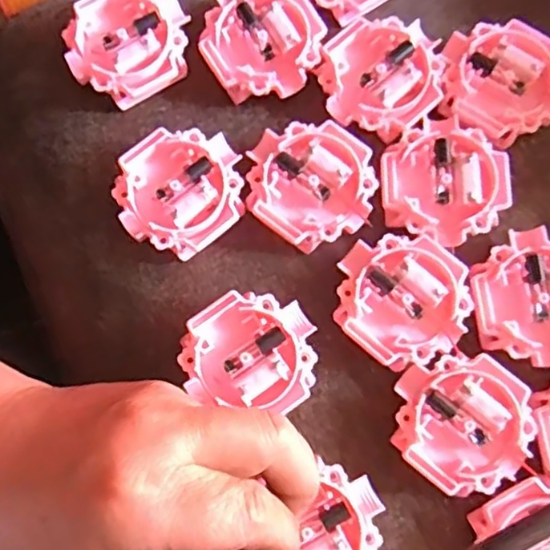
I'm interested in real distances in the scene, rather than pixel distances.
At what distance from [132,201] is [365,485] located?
0.488ft

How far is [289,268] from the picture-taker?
10.89 inches

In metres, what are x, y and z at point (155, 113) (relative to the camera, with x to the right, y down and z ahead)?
(-0.054, -0.073, 0.292)

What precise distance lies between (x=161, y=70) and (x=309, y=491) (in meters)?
0.19

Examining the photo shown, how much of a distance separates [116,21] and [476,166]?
0.17 metres

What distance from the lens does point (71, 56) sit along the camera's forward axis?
28.4 cm

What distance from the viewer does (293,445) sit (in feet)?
0.70

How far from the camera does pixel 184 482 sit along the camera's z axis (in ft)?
0.63

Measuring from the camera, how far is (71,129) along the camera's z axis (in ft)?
0.95

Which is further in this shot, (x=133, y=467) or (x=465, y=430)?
(x=465, y=430)

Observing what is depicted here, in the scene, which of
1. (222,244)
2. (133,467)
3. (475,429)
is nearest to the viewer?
(133,467)

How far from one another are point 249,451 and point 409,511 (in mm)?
85

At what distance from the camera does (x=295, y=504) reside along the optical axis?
8.80 inches

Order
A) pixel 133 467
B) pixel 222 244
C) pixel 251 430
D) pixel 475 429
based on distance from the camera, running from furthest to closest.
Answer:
pixel 222 244 → pixel 475 429 → pixel 251 430 → pixel 133 467

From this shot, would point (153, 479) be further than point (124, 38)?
No

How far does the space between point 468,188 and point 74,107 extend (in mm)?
177

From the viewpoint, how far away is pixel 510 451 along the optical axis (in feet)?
0.83

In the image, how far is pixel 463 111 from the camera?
0.28 metres

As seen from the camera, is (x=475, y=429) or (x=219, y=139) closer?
(x=475, y=429)

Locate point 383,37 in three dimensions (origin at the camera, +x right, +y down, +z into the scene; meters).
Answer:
(0.048, -0.104, 0.291)

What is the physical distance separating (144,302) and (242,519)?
4.31 inches

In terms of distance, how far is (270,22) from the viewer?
29.0cm

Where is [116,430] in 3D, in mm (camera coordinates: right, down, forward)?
(-50, 49, 197)
